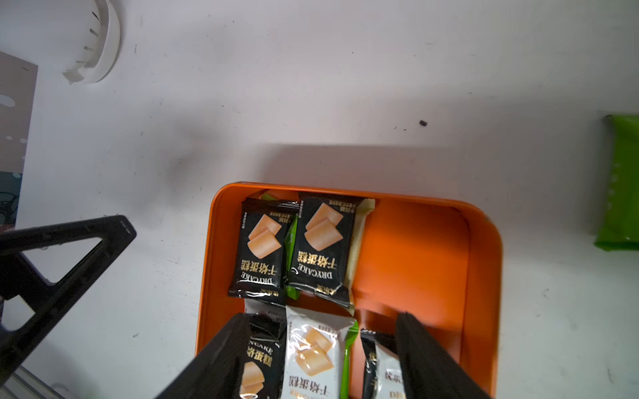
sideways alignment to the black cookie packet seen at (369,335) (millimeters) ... 35 to the right
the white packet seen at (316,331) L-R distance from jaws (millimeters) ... 3 to the left
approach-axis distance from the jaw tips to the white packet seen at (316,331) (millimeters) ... 40
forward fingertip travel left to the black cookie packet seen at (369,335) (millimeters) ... 40
